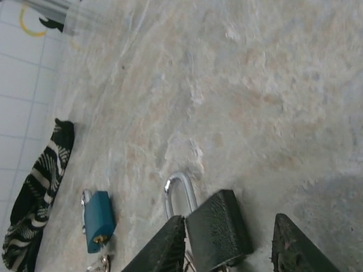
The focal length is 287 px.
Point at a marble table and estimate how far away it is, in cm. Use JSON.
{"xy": [293, 81], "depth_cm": 11.9}
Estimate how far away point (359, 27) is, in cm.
10.1
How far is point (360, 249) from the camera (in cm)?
8.6
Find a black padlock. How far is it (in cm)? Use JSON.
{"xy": [219, 231], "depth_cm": 11.9}
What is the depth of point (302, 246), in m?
0.07
